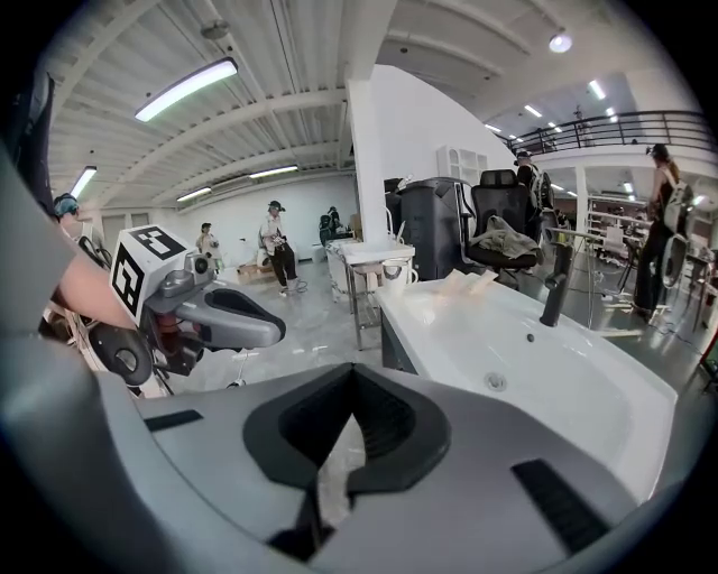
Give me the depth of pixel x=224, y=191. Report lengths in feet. Roughly 12.7 feet.
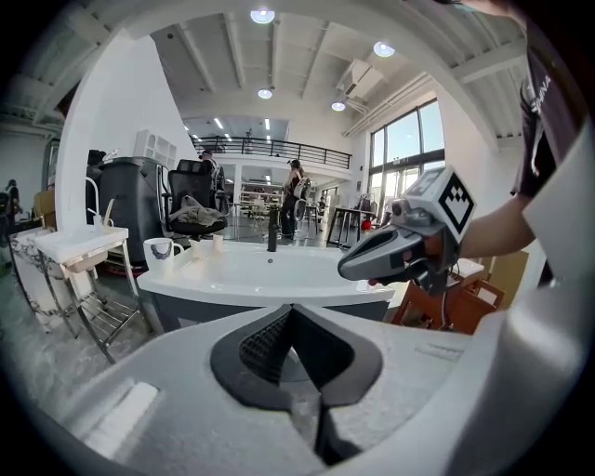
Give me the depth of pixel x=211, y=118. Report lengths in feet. Roughly 15.3 feet.
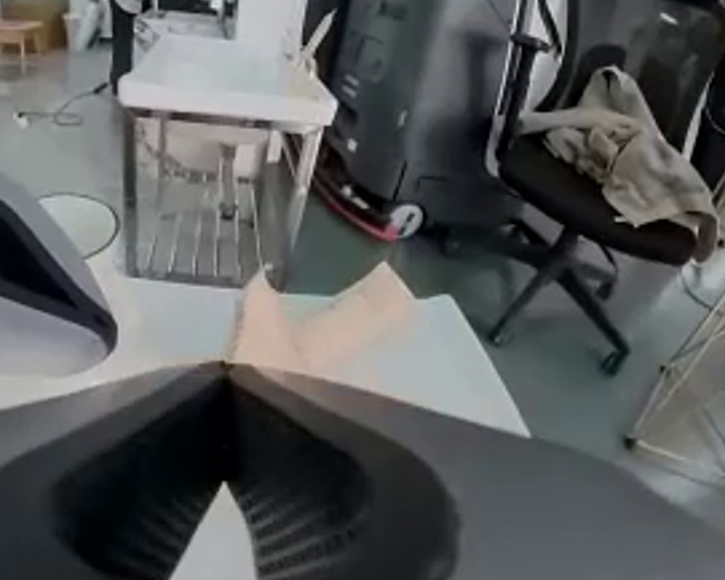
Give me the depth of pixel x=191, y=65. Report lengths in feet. Roughly 2.8 feet.
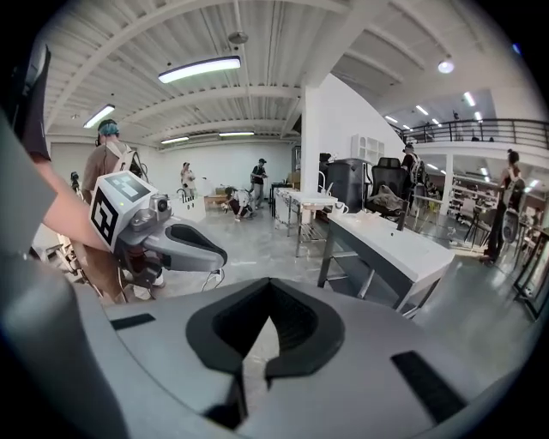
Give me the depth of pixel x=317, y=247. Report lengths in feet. Roughly 6.4 feet.
